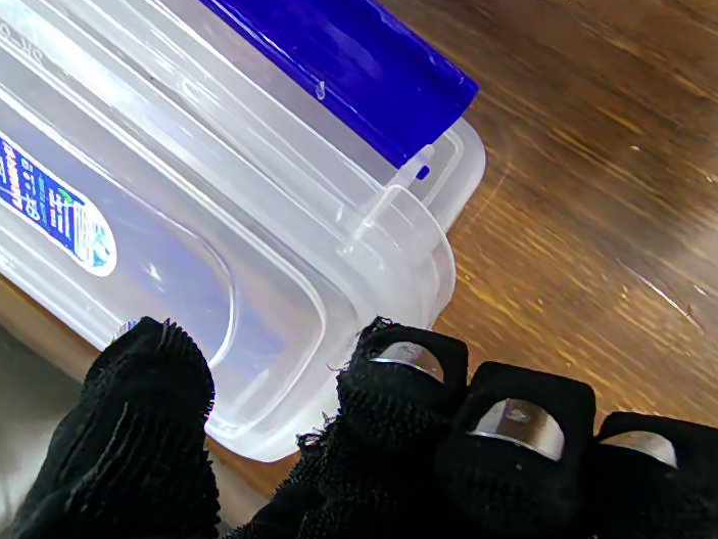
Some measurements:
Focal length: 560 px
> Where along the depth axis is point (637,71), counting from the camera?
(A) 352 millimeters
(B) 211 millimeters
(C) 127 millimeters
(C) 127 millimeters
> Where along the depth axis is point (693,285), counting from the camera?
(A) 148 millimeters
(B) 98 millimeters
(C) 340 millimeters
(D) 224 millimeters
(A) 148 millimeters
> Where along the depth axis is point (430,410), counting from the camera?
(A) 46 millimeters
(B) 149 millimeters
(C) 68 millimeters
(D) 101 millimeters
(D) 101 millimeters
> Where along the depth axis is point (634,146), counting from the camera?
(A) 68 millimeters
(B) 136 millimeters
(B) 136 millimeters
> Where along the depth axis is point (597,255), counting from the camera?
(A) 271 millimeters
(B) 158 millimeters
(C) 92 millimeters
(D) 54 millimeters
(B) 158 millimeters
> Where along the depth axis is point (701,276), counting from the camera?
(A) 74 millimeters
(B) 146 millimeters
(B) 146 millimeters
